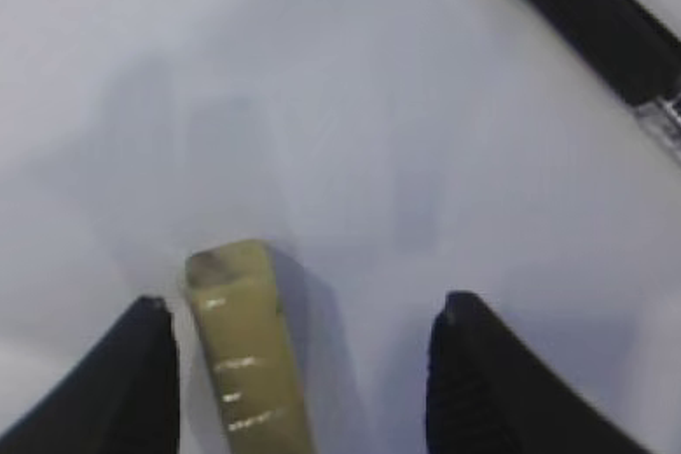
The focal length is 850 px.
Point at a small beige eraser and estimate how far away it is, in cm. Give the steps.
Position in the image: (252, 374)
Endpoints: (211, 384), (296, 364)
Apparent span = sqrt((296 - 211)^2 + (384 - 364)^2) = 87 px
Actual span: about 1.2 cm
Depth = focal length * actual span / apparent span = 850 * 1.2 / 87 = 11.7 cm
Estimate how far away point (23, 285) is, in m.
0.130
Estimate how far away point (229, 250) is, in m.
0.129
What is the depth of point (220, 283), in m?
0.116
